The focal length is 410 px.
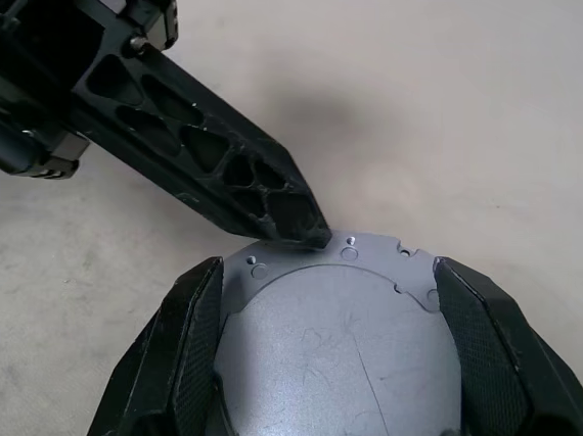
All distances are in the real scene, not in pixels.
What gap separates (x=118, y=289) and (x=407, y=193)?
0.11m

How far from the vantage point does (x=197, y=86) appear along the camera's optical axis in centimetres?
9.4

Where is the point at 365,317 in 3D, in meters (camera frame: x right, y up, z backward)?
(0.018, -0.024, -0.097)

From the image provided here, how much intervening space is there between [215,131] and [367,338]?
0.06m

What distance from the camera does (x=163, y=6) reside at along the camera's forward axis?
0.10m

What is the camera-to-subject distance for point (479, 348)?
0.260 feet

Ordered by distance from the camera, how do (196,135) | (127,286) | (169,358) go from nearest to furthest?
(169,358) → (196,135) → (127,286)

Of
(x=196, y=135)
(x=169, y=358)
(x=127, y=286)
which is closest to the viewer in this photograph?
(x=169, y=358)

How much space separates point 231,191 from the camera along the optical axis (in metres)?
0.10

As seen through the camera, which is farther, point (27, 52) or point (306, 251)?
point (306, 251)

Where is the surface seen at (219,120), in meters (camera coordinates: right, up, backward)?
(-0.017, 0.022, -0.093)

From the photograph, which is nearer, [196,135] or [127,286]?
[196,135]

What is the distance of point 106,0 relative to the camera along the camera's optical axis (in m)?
0.09

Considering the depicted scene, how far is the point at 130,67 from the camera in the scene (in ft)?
0.29

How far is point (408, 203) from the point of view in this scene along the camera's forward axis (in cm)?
15.2

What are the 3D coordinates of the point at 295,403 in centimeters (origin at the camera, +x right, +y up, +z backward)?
(0.1, -3.9, -8.6)

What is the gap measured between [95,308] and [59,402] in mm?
28

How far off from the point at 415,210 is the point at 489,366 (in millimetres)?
82

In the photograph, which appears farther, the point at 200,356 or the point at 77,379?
the point at 77,379

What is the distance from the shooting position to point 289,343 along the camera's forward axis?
0.309 feet

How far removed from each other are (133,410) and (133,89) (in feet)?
0.22

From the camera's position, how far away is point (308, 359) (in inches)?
3.61
